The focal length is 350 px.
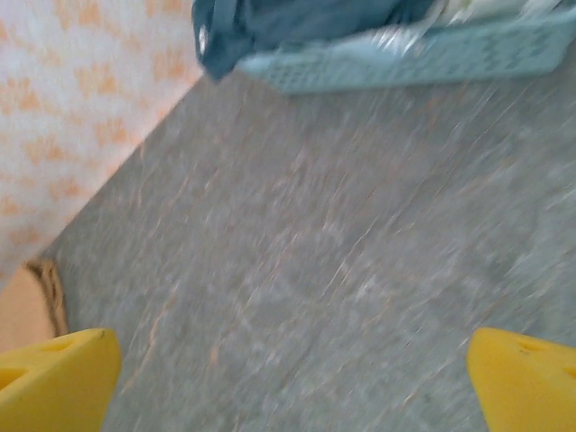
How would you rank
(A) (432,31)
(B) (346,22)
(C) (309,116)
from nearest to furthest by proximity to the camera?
(A) (432,31) < (B) (346,22) < (C) (309,116)

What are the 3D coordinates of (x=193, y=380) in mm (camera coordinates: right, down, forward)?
(-119, 203, 424)

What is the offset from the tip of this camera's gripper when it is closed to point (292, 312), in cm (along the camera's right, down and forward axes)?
(0.1, 6.9, 27.6)

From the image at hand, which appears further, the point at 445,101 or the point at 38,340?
the point at 38,340

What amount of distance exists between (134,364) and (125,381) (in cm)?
3.0

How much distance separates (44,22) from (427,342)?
0.506 m

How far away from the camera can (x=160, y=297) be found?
476 millimetres

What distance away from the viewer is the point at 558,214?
265 millimetres

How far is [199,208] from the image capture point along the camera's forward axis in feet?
1.515

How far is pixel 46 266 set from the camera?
0.613 metres

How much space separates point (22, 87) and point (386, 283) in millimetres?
478

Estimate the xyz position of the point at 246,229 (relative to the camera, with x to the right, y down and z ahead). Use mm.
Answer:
(-54, 19, 417)

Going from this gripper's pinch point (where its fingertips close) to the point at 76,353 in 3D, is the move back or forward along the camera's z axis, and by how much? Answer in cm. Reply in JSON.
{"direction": "back", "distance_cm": 1.7}

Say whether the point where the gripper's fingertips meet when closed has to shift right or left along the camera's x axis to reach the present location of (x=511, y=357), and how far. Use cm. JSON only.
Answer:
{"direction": "right", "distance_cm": 4.8}

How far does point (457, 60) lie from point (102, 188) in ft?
1.810

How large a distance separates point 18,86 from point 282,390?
18.40 inches

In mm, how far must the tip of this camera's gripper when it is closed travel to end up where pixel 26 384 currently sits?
57

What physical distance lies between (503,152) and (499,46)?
85 millimetres

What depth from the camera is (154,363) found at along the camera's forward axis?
463 millimetres

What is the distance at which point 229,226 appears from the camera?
0.431 meters

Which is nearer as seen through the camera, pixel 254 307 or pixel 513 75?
pixel 513 75

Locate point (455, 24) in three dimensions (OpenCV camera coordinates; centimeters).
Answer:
(11.0, -12.6, 23.3)

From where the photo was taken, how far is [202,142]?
0.477 meters

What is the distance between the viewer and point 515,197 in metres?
0.282

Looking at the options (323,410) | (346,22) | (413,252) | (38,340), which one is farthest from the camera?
(38,340)

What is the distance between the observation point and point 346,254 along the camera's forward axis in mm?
349
